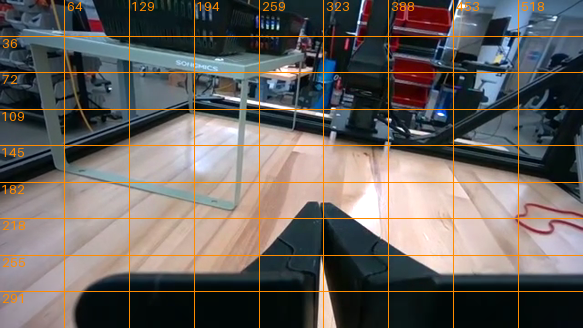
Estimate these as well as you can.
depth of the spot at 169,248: 26 centimeters
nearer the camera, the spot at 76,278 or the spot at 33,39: The spot at 76,278
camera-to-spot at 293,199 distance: 36 centimeters
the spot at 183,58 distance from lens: 27 centimeters
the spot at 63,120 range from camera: 232 centimeters
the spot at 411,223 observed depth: 35 centimeters
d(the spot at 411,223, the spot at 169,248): 26 centimeters
